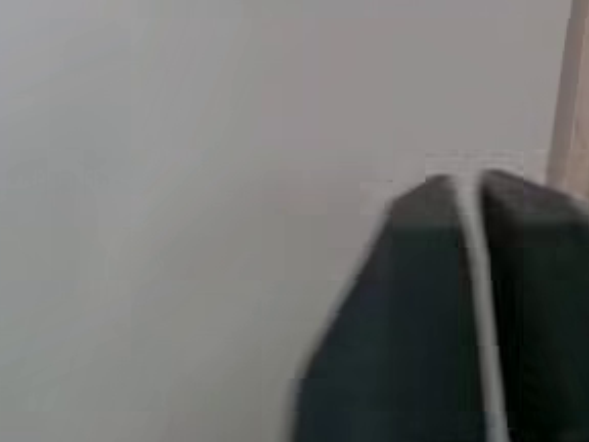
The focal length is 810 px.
(1) Estimate depth: point (424, 312). Reply in plain English.
Solution: Depth: 7.1 centimetres.
(2) Quick one: depth of point (399, 31)? Reply in plain English.
Solution: 14.4 centimetres or so.
(3) Is the gap between the camera and point (457, 113) smaller than 30 centimetres? (yes/no)
Solution: Yes.
